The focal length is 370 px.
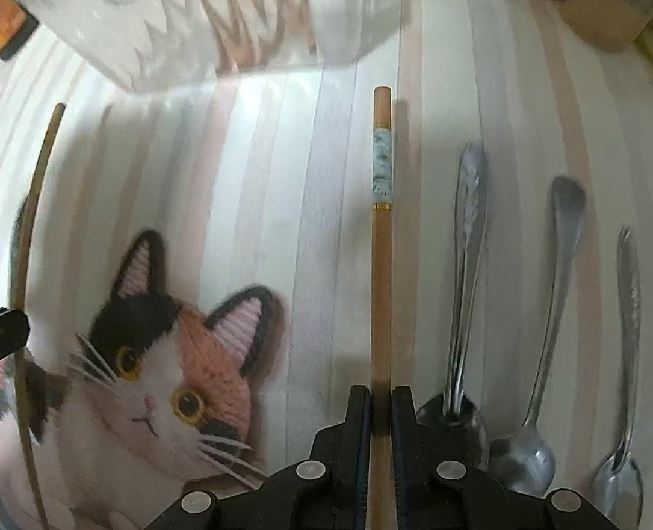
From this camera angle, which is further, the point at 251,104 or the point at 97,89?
the point at 97,89

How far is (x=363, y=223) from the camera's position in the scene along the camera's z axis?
0.154 m

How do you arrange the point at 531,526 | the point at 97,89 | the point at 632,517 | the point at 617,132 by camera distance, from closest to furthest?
the point at 531,526
the point at 632,517
the point at 617,132
the point at 97,89

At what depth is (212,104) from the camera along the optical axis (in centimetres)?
17.9

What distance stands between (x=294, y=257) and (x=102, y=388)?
4.71 inches

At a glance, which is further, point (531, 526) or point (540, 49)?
point (540, 49)

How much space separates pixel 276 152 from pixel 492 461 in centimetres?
16.2

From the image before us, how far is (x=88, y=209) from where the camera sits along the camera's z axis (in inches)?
7.08

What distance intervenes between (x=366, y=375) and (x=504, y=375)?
57 mm

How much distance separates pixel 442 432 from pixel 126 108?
0.786ft

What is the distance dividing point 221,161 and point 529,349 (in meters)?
0.163

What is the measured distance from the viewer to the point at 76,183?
0.611 feet

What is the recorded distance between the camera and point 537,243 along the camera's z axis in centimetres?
14.2

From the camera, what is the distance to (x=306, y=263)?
154 millimetres

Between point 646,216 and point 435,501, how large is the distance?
0.175 metres

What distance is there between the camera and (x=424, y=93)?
16.3 centimetres

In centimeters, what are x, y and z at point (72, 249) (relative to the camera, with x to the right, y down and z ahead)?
(-14.6, -1.3, 17.7)

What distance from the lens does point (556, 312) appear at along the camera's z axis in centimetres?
13.4

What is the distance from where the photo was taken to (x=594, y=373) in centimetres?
12.6

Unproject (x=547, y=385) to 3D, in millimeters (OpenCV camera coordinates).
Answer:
(91, 49, 129)

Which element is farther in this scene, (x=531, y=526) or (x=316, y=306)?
(x=316, y=306)

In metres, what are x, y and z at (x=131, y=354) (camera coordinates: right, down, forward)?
(-0.095, 0.040, 0.158)

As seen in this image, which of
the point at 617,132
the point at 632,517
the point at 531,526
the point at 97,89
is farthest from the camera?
the point at 97,89
